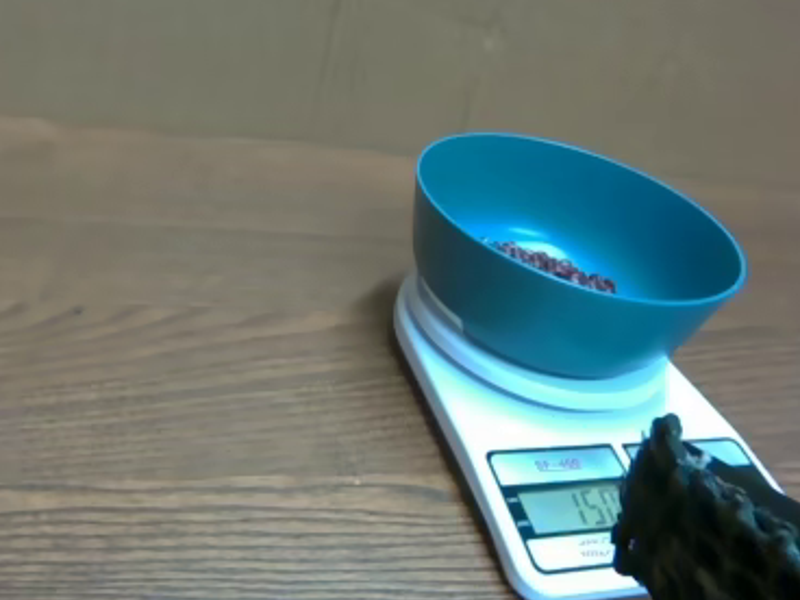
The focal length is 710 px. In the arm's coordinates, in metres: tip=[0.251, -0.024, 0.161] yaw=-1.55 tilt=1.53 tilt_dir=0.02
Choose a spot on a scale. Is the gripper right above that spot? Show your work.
Scale: at (544, 431)
Spot straight below the gripper: below the image
Offset right in the image ~ 0.144 m
Offset up in the image ~ 0.177 m
Image right, in the arm's axes = (cos(yaw), sin(yaw)) = (cos(-1.55), sin(-1.55)) = (0.021, -1.000)
Image up, in the arm's axes = (-sin(yaw), cos(yaw)) = (1.000, 0.021)
Move = offset right * image right + offset up * image up = 0.144 * (0.021, -1.000) + 0.177 * (1.000, 0.021) = (0.180, -0.140) m
Goal = tip + move = (0.251, -0.024) + (0.180, -0.140) = (0.431, -0.164) m
Length of the move = sqrt(0.180**2 + (-0.140)**2) = 0.228 m
Lined up (within 0.02 m)? 0.228 >= 0.02, so no
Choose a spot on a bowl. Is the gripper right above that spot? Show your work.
Bowl: at (514, 190)
Spot straight below the gripper: below the image
Offset right in the image ~ 0.152 m
Offset up in the image ~ 0.331 m
Image right, in the arm's axes = (cos(yaw), sin(yaw)) = (cos(-1.55), sin(-1.55)) = (0.021, -1.000)
Image up, in the arm's axes = (-sin(yaw), cos(yaw)) = (1.000, 0.021)
Move = offset right * image right + offset up * image up = 0.152 * (0.021, -1.000) + 0.331 * (1.000, 0.021) = (0.334, -0.145) m
Goal = tip + move = (0.251, -0.024) + (0.334, -0.145) = (0.585, -0.169) m
Length of the move = sqrt(0.334**2 + (-0.145)**2) = 0.364 m
Lined up (within 0.02 m)? 0.364 >= 0.02, so no
